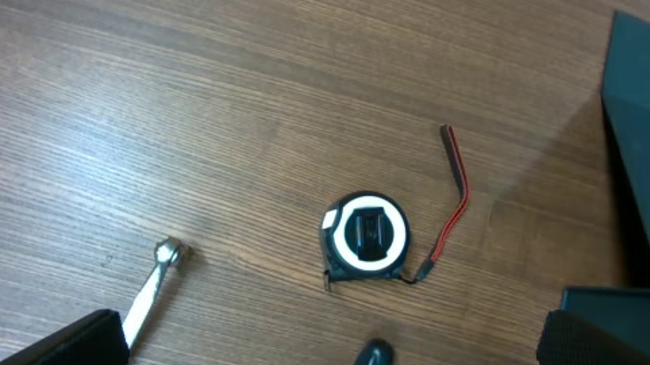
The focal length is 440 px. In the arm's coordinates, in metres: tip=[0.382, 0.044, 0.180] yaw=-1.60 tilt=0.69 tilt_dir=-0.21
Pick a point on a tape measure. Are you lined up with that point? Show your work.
Tape measure: at (364, 226)
Spot straight below the gripper: (288, 292)
Error right in the image: about 0.042 m
Error up in the image: about 0.040 m
Image right, in the arm's axes = (cos(yaw), sin(yaw)) = (cos(-1.60), sin(-1.60)) = (-0.029, -1.000)
Image up, in the arm's axes = (-sin(yaw), cos(yaw)) = (1.000, -0.029)
Move = error right * image right + error up * image up = 0.042 * (-0.029, -1.000) + 0.040 * (1.000, -0.029) = (0.039, -0.043) m
Goal = tip + move = (0.382, 0.044) + (0.039, -0.043) = (0.421, 0.001) m
Distance to move = sqrt(0.039^2 + (-0.043)^2) = 0.058 m
Lined up (within 0.02 m)? 0.058 >= 0.02, so no
